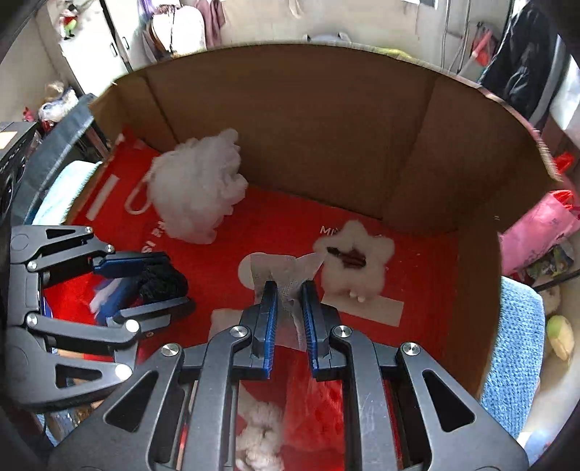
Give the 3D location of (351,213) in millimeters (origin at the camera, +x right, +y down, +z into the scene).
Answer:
(55, -16, 189)

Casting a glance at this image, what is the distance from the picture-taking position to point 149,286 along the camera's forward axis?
0.12m

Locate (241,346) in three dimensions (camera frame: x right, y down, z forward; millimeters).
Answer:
(-17, 42, 73)

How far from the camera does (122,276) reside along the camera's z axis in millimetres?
123

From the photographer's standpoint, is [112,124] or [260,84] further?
[112,124]

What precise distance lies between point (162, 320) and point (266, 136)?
138 mm

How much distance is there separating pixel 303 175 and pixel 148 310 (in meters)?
0.15

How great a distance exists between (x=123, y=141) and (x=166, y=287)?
0.18 metres

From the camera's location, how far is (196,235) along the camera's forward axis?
17.0 cm

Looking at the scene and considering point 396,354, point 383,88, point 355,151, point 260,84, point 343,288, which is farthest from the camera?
point 343,288

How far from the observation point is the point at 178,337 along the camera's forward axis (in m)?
0.15

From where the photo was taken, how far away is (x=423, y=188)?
0.428 ft

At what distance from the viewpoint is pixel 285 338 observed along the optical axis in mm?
115

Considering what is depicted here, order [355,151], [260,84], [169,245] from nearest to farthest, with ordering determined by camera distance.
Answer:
[260,84]
[355,151]
[169,245]

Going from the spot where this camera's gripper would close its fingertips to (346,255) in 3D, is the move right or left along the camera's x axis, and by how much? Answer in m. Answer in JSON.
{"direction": "right", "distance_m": 0.043}

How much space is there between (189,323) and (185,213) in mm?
89

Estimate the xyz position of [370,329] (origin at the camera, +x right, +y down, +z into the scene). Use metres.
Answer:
(0.062, 0.074, 0.148)

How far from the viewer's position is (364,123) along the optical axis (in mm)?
111

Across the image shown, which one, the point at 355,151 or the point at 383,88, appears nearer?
the point at 383,88

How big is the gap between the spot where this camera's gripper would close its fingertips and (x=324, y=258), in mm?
49

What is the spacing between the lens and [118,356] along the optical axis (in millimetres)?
72

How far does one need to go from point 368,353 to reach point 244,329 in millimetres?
47

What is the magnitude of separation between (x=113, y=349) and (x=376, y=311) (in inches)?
6.85

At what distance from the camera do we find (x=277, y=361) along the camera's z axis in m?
0.14

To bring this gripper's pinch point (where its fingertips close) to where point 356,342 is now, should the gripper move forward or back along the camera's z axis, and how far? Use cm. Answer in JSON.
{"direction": "back", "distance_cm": 5.9}

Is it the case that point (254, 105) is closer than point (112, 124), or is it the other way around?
point (254, 105)

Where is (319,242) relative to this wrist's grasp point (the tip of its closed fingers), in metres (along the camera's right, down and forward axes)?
(0.024, -0.027, 0.047)
